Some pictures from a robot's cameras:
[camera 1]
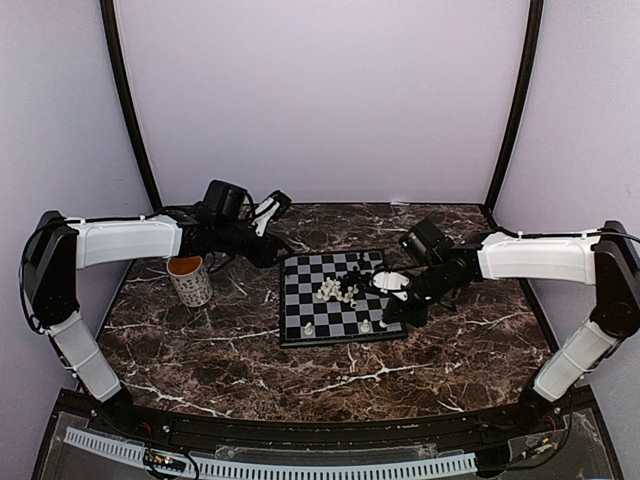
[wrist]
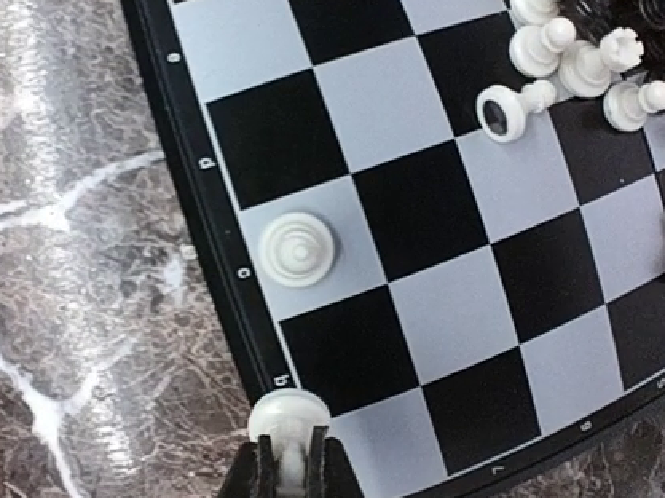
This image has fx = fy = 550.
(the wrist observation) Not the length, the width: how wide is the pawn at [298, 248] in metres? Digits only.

0.020

